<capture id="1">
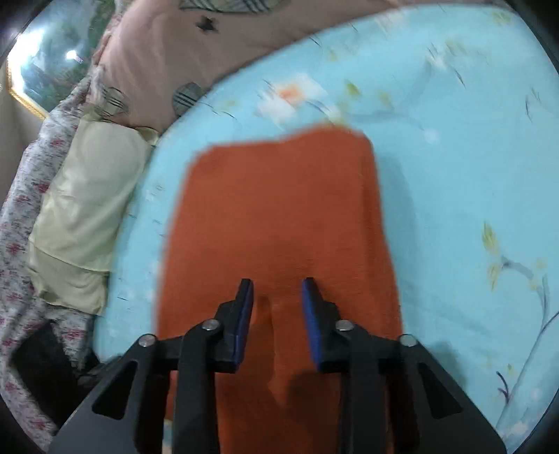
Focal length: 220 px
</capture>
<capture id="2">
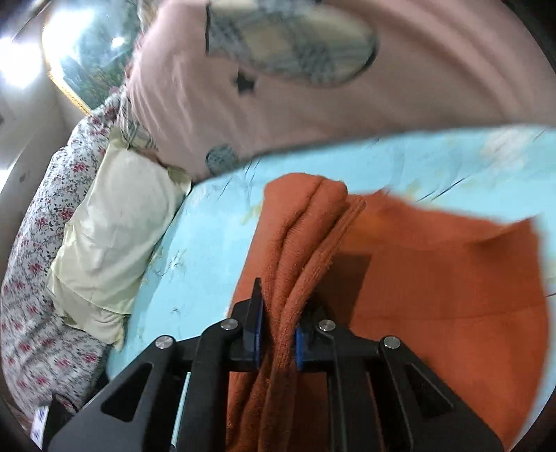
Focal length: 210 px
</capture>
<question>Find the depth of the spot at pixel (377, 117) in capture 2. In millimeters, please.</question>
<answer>215</answer>
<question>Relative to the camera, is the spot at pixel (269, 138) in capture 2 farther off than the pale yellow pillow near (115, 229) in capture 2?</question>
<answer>no</answer>
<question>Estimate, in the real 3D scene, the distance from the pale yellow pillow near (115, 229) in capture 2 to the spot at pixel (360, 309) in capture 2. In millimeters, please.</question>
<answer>573</answer>
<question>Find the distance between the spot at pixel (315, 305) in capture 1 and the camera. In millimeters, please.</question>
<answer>82</answer>
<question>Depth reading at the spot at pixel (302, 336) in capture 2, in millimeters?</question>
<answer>73</answer>
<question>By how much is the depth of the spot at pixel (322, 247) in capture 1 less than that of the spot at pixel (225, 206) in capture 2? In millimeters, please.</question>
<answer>287</answer>
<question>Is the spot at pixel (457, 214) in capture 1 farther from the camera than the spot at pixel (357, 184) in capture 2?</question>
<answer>no</answer>
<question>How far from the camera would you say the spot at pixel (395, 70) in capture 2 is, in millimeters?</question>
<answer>150</answer>
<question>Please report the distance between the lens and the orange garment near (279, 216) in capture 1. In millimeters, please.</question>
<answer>129</answer>
